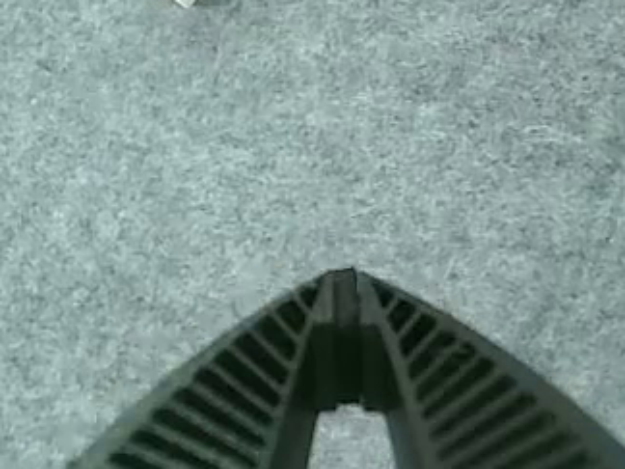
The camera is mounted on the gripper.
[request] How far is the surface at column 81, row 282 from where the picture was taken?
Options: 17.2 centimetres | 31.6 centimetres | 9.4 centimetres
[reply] 31.6 centimetres
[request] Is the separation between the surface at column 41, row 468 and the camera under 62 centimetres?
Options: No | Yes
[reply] Yes
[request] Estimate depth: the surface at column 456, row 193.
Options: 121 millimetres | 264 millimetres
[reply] 264 millimetres
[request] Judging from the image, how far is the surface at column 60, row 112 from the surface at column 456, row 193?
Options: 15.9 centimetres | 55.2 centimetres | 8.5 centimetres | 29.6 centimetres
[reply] 15.9 centimetres
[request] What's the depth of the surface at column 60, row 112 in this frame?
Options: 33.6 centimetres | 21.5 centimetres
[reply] 33.6 centimetres
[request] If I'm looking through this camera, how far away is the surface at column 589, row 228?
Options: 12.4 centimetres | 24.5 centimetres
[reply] 24.5 centimetres
